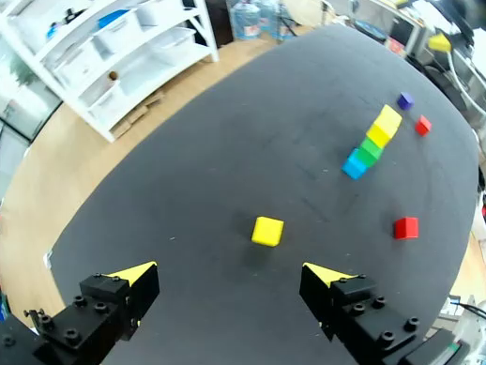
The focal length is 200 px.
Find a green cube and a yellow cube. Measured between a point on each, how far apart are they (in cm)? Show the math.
Green cube: pixel (368, 154), depth ≈ 21.9 cm
Yellow cube: pixel (268, 229), depth ≈ 23.7 cm
Gap across the image ≈ 17.4 cm
Depth gap = 23.7 - 21.9 = 1.8 cm
Straight-line distance = √(gap across the image² + depth gap²) = √(17.4² + 1.8²) = 17.5 cm
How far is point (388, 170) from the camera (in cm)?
25.9
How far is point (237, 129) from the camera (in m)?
0.325
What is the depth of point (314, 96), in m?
0.328
